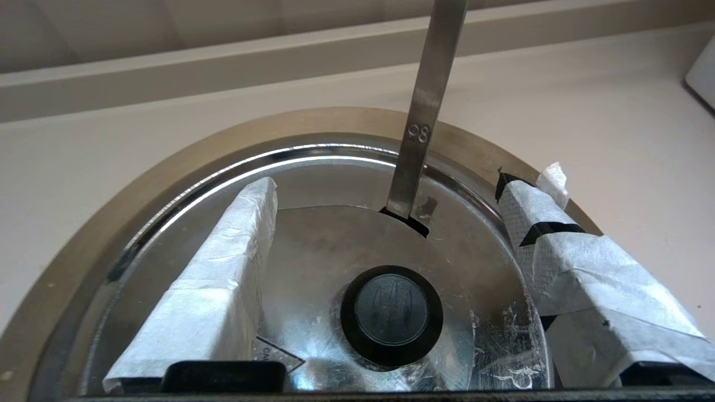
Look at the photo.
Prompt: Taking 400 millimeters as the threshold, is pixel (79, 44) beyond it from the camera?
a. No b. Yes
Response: a

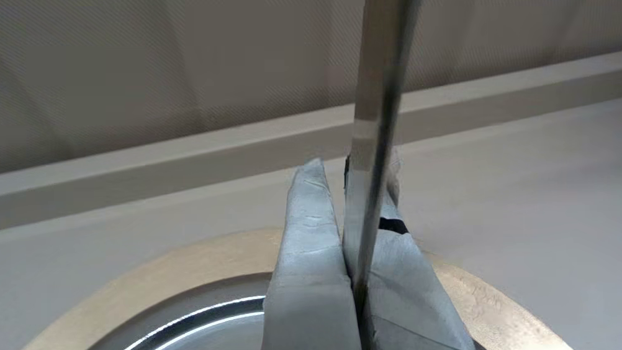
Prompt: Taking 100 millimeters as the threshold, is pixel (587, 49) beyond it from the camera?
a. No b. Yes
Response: b

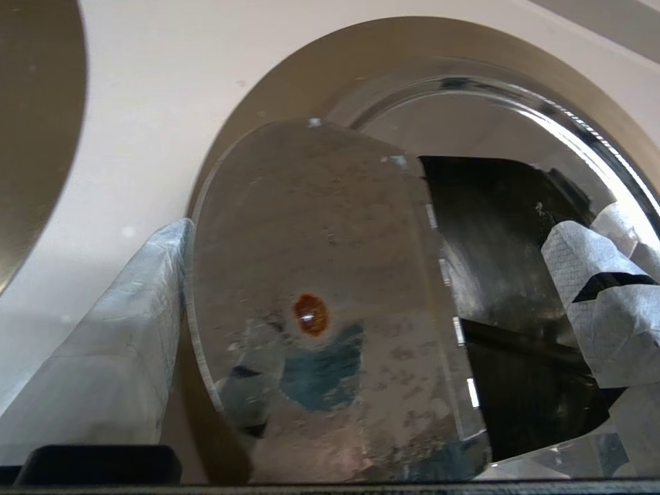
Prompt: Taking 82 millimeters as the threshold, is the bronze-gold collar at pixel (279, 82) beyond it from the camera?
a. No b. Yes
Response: b

